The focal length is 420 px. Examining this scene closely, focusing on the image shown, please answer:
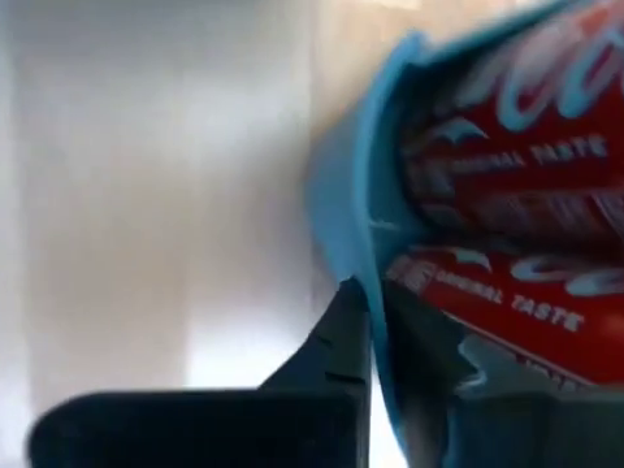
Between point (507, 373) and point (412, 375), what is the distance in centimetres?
2.3

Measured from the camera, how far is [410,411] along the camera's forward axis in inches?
3.36

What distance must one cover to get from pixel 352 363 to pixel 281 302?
94mm

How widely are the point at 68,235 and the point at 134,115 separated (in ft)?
0.14

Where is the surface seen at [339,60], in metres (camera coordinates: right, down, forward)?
(0.011, -0.065, 0.157)

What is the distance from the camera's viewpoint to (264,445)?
0.04 meters

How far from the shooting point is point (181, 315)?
149 millimetres

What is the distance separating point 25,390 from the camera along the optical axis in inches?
5.45

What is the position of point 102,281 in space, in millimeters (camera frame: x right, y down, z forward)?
(-68, 15, 142)

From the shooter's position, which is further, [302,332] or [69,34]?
[302,332]

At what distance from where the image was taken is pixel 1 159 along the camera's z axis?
0.13m

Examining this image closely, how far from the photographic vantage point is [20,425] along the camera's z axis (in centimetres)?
13.9

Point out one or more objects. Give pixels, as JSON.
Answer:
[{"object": "red can", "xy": [599, 312]}]

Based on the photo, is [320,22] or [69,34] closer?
[69,34]

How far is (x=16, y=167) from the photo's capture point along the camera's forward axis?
133 mm

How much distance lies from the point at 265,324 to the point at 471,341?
0.10m

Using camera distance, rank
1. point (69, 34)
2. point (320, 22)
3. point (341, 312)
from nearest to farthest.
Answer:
point (341, 312) → point (69, 34) → point (320, 22)

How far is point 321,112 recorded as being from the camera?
0.515 feet
